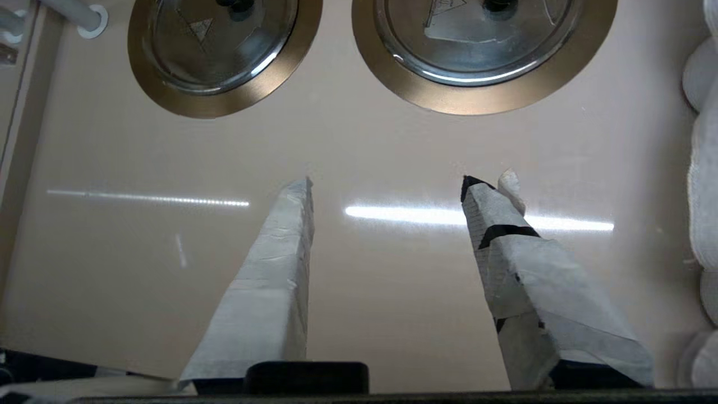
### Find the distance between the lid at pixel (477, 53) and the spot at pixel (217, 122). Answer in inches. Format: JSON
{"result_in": 14.1}

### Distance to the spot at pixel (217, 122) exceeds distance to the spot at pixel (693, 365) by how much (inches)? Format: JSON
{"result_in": 7.1}

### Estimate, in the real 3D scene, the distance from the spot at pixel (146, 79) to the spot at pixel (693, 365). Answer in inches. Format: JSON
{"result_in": 29.9}

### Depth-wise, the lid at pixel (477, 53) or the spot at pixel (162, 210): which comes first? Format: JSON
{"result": "lid at pixel (477, 53)"}

